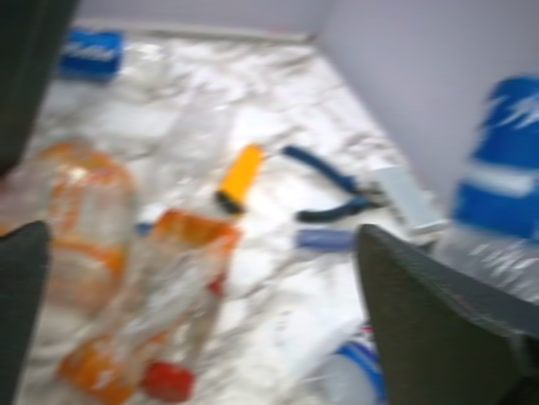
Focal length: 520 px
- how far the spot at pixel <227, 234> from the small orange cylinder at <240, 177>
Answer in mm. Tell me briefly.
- Estimated: 179 mm.
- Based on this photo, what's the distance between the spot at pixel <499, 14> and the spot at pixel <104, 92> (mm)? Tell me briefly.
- Roughly 555 mm in a straight line.
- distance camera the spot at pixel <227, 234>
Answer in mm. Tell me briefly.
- Looks like 424 mm.
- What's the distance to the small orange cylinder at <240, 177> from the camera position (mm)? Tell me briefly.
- 594 mm from the camera.
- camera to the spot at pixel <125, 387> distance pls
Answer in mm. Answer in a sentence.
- The depth is 381 mm.
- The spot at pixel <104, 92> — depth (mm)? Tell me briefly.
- Looks like 599 mm.
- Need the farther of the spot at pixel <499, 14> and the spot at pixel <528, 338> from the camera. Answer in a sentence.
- The spot at pixel <499, 14> is the more distant one.
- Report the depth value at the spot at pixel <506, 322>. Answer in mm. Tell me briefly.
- 82 mm from the camera.
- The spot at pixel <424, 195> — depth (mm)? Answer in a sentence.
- It's 812 mm away.
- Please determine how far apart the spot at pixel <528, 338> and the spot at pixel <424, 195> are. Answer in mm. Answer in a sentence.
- It comes to 768 mm.
